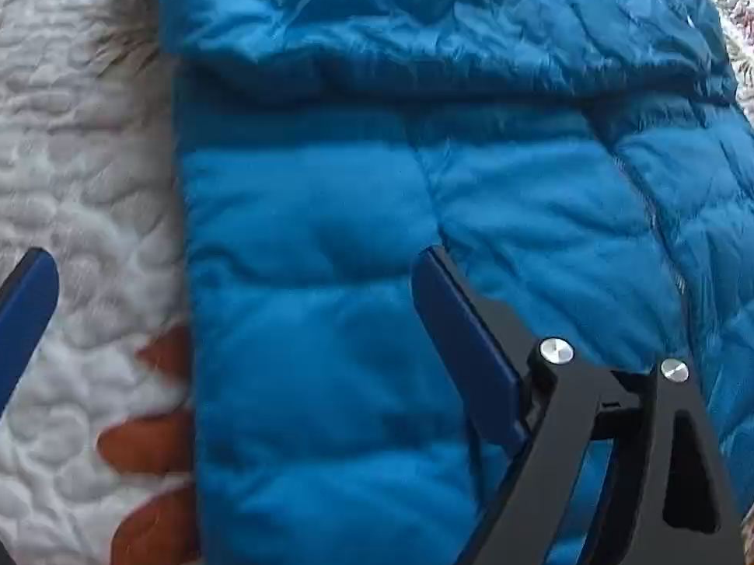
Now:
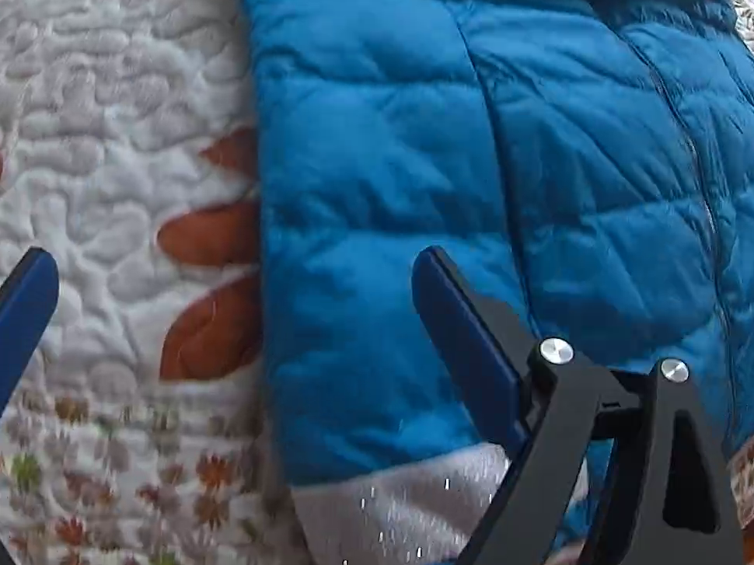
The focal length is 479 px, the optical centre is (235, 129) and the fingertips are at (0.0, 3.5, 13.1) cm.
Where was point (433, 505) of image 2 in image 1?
out of view
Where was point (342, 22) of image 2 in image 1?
[291, 205]
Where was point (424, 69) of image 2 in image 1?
[384, 264]
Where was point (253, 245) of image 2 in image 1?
[193, 455]
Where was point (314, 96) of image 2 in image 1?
[252, 314]
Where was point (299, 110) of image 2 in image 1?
[235, 333]
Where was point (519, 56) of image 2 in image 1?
[499, 226]
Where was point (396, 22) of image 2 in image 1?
[356, 199]
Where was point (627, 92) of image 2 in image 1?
[618, 247]
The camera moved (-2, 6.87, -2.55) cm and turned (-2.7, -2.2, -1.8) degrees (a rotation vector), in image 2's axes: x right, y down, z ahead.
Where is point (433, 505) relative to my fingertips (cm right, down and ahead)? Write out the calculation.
In image 1: out of view, so can't triangulate
Depth by eye ≈ 9.5 cm
Right of the camera ≈ 5.6 cm
Down from the camera ≈ 10.7 cm
Offset = (right, down, depth) − fingertips = (5.6, 10.7, 9.5) − (0.0, 3.5, 13.1) = (5.6, 7.2, -3.6) cm
Between the fingers? no
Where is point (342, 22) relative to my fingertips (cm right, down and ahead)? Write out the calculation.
In image 1: (291, 205)
Lens distortion: small
Without the rotation = (291, 205) rotated by (2.7, 2.2, 1.8) degrees = (307, 184)
Disparity in y = 184 − 22 = 162 px
Pixels from centre = 184 − 129 = 55 px
Depth = (focal length × move down − pixels from centre × move ahead) / disparity = (479 × 6.87 − 55 × (-2.55)) / 162 = (3290.73 − (-140.25)) / 162 = 3430.98 / 162 = 21.2 cm
Right of the camera ≈ 4.9 cm
Down from the camera ≈ -4.9 cm
Offset = (right, down, depth) − fingertips = (4.9, -4.9, 21.2) − (0.0, 3.5, 13.1) = (4.9, -8.4, 8.1) cm
Between the fingers? no
